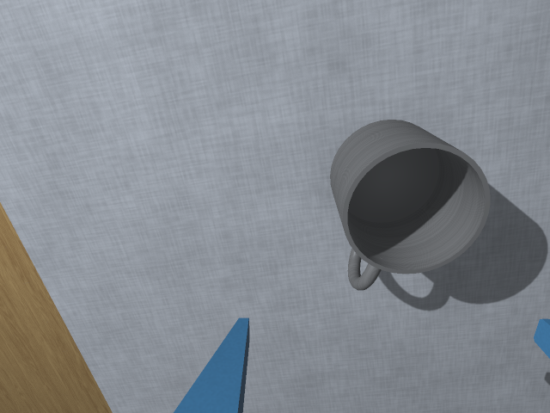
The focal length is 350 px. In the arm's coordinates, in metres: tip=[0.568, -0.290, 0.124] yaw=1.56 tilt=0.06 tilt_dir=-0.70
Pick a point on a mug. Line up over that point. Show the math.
Mug: pixel (406, 200)
Where the gripper would land: (328, 155)
Offset right in the picture ≈ 0.065 m
Offset up in the picture ≈ -0.036 m
Picture right, in the arm's axes = (cos(yaw), sin(yaw)) = (cos(1.56), sin(1.56)) = (0.011, 1.000)
Picture up, in the arm's axes = (-sin(yaw), cos(yaw)) = (-1.000, 0.011)
Move = offset right × picture right + offset up × picture up = 0.065 × (0.011, 1.000) + (-0.036) × (-1.000, 0.011) = (0.037, 0.065) m
Target = tip + move = (0.568, -0.290) + (0.037, 0.065) = (0.605, -0.225) m
Length of the move = √(0.037² + 0.065²) = 0.075 m
Lined up already (within 0.02 m)? 0.075 ≥ 0.02, so no
